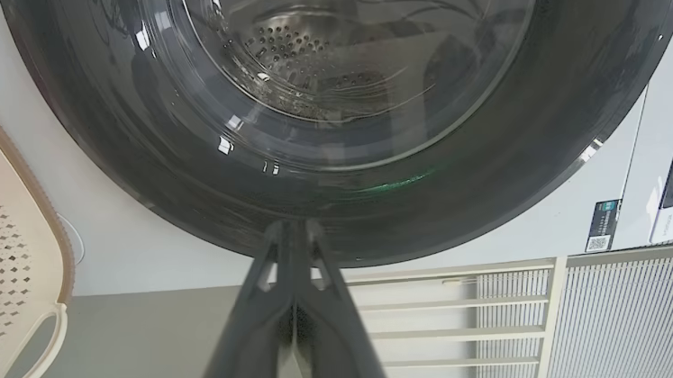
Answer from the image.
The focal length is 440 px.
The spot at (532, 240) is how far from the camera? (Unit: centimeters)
45.5 centimeters.
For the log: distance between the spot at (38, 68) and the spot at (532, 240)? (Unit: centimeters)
46.9 centimeters.
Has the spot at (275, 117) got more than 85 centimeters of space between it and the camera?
No.
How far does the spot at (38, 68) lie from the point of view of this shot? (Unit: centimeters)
32.2 centimeters.
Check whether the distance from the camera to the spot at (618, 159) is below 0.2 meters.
No.
